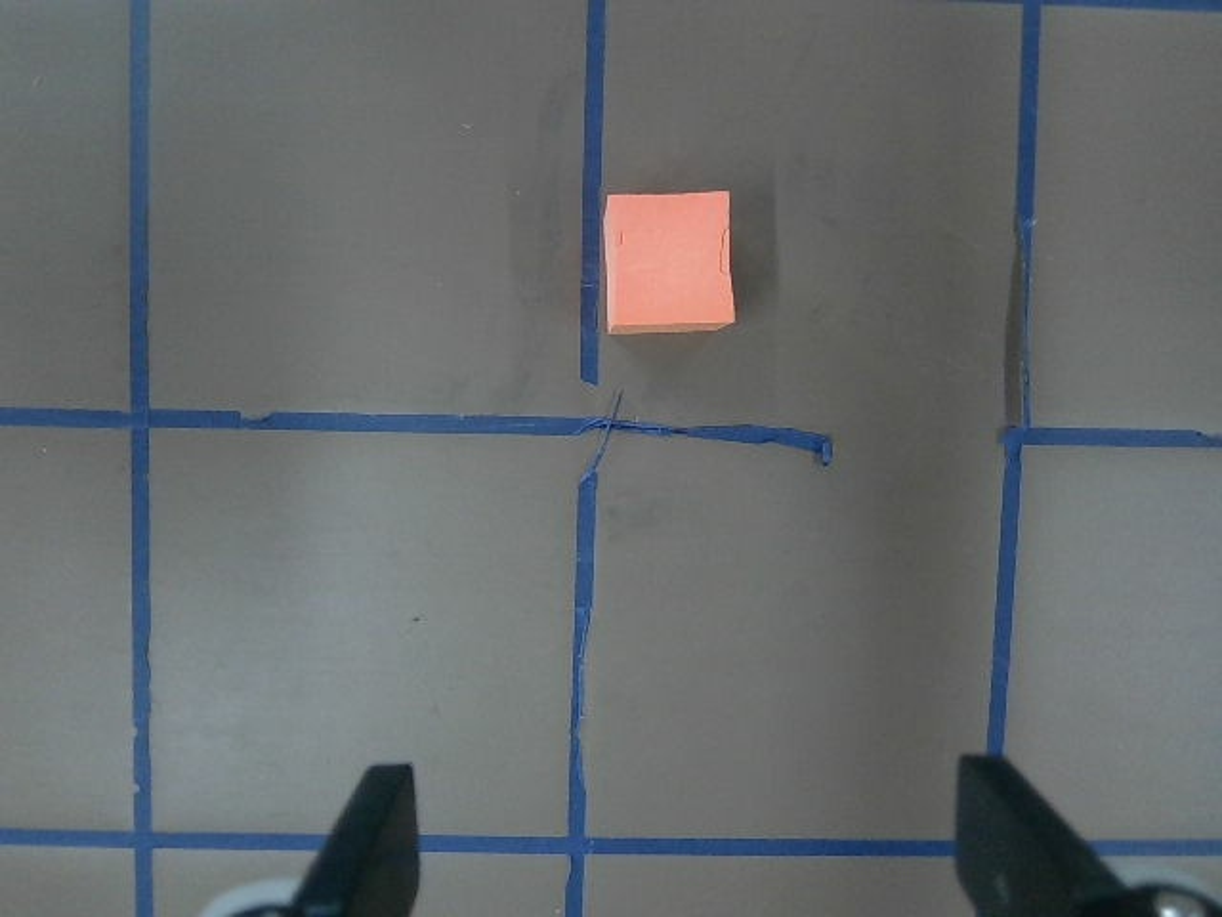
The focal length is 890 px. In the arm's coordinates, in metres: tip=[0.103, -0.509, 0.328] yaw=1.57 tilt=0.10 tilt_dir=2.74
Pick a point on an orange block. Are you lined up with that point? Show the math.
Orange block: pixel (669, 239)
Spot straight below the gripper: (619, 560)
Gap right in the picture ~ 0.026 m
Gap up in the picture ~ 0.162 m
Picture right, in the arm's axes = (cos(yaw), sin(yaw)) = (cos(1.57), sin(1.57)) = (0.001, 1.000)
Picture up, in the arm's axes = (-sin(yaw), cos(yaw)) = (-1.000, 0.001)
Move = gap right * picture right + gap up * picture up = 0.026 * (0.001, 1.000) + 0.162 * (-1.000, 0.001) = (-0.162, 0.026) m
Target = tip + move = (0.103, -0.509) + (-0.162, 0.026) = (-0.059, -0.483) m
Distance to move = sqrt((-0.162)**2 + 0.026**2) = 0.164 m
Lined up (within 0.02 m)? 0.164 >= 0.02, so no
